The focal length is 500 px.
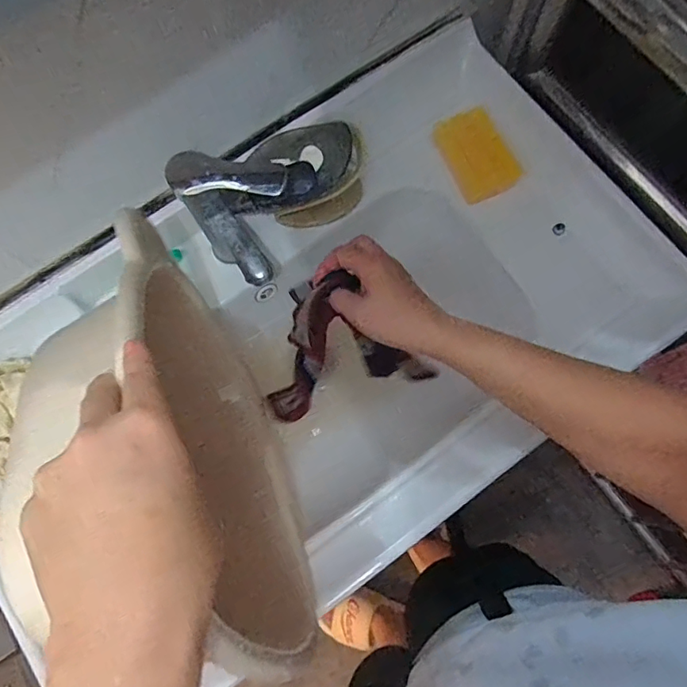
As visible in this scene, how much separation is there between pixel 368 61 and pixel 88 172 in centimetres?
34.1

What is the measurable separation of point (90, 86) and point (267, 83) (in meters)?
0.189

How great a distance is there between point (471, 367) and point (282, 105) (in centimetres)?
37.5

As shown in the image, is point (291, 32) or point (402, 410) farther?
point (402, 410)

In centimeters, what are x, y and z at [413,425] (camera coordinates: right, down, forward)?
(8.6, 10.0, 61.0)

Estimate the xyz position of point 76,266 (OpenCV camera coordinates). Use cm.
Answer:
(-29.8, -8.6, 55.9)

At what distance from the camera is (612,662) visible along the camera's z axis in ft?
0.880

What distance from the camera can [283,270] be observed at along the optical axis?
0.629 metres

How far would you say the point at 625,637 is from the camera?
0.928 feet

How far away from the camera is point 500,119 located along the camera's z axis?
0.642m

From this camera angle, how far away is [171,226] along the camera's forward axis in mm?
603

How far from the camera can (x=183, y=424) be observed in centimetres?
50.2

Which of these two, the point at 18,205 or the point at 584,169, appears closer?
the point at 18,205

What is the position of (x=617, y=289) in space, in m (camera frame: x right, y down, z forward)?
(0.332, -0.065, 0.605)

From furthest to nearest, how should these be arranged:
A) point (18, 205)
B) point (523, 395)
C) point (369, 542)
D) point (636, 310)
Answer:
1. point (636, 310)
2. point (369, 542)
3. point (18, 205)
4. point (523, 395)

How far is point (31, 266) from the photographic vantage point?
1.740 ft

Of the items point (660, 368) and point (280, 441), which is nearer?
point (280, 441)

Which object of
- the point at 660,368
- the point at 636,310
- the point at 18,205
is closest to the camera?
the point at 18,205

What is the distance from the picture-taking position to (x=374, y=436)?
2.005 feet

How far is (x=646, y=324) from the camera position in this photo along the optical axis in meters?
0.585

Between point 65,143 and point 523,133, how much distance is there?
0.517 meters

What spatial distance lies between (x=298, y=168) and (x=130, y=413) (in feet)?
1.403

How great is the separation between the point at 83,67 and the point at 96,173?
10.9 cm
